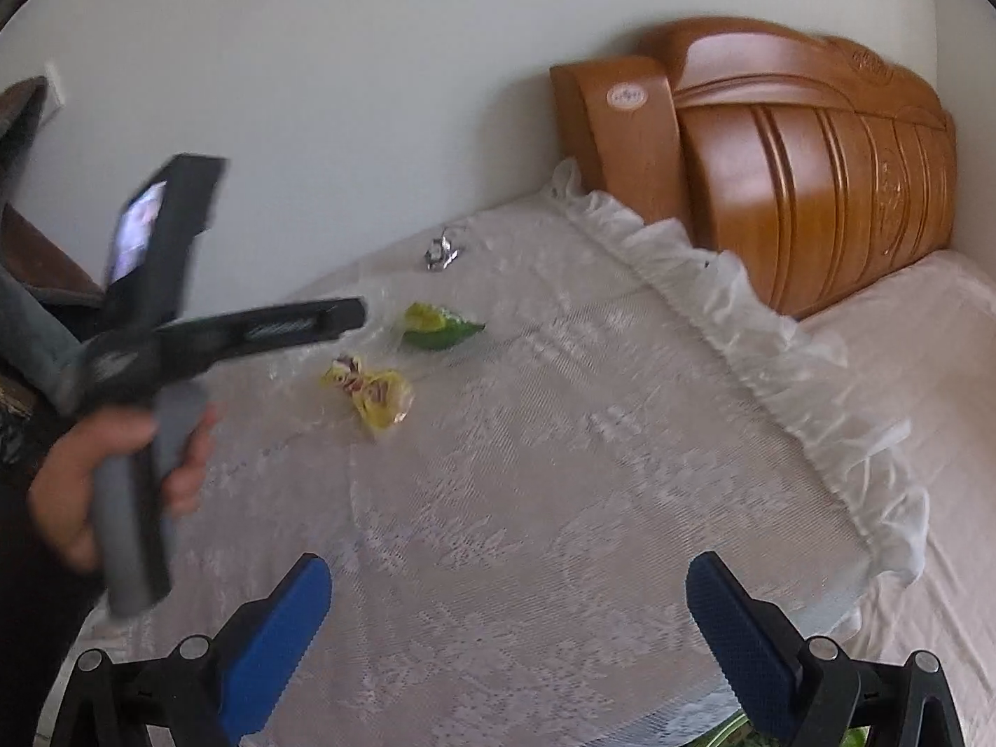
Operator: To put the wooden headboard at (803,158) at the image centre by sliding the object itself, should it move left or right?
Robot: left
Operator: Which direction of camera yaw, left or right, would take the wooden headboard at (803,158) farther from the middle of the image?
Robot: left
